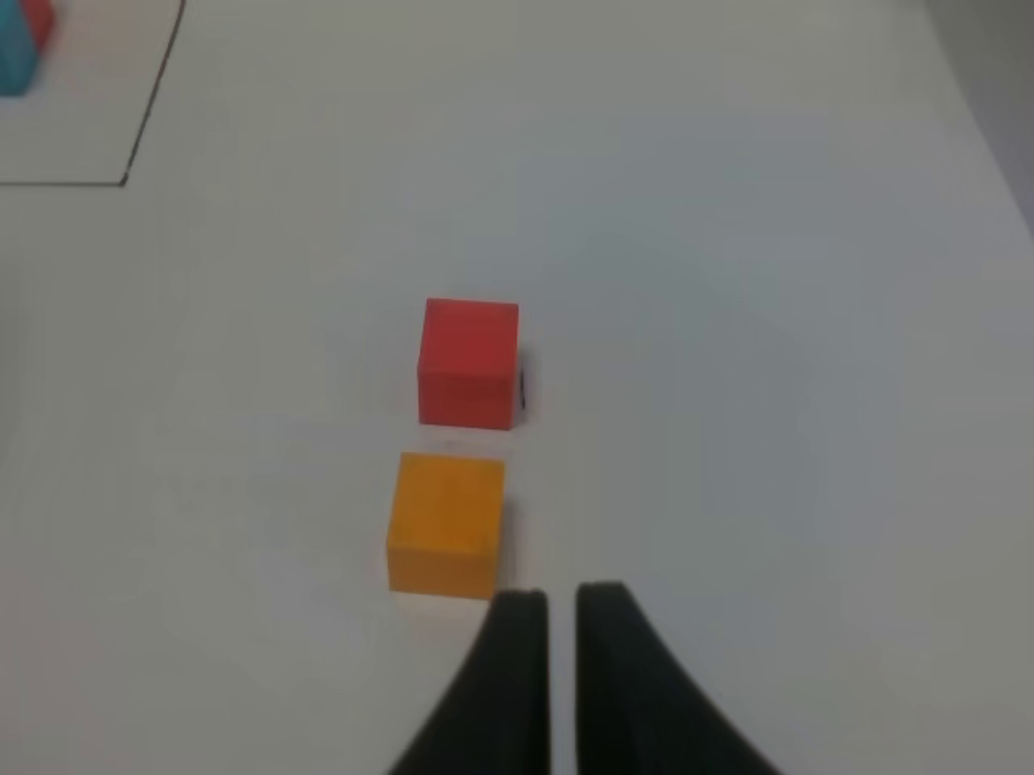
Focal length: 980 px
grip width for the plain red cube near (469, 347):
4 cm
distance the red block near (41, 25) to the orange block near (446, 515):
43 cm
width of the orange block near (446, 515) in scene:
4 cm
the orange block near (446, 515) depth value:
36 cm
